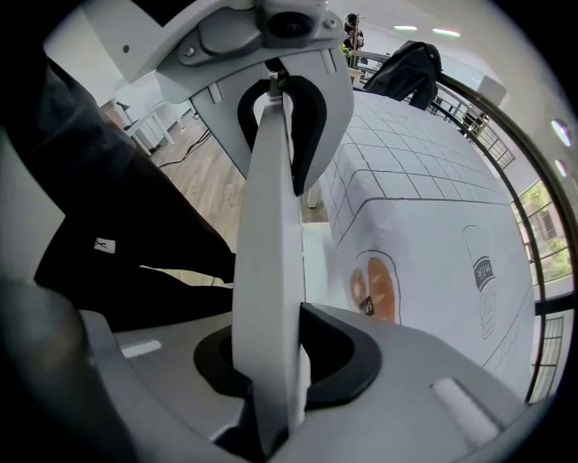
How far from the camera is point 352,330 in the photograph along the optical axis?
55 millimetres

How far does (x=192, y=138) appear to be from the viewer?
170.7 centimetres

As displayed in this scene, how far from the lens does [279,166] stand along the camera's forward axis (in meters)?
0.08

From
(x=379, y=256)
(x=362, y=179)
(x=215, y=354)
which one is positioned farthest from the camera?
(x=362, y=179)

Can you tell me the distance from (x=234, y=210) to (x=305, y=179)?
1.08 metres

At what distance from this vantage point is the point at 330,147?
0.09 m

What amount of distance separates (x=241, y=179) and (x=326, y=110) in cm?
130.4

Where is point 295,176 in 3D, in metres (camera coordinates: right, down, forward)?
(0.006, -0.048, 0.108)

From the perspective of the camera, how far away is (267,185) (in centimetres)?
7.0

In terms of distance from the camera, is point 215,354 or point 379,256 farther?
point 379,256

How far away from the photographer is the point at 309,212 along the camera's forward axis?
3.337 feet

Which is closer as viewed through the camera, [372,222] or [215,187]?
[372,222]

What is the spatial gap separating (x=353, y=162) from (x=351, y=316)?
0.644 ft

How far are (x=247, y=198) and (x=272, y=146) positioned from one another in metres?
0.05

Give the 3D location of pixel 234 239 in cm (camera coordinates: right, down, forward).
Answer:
(-39.9, 3.1, 97.0)

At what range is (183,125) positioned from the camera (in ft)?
6.83

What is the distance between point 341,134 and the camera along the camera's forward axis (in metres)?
0.08

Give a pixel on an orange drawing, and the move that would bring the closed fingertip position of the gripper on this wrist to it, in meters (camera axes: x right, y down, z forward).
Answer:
(374, 292), offset (0.102, 0.011, 0.025)
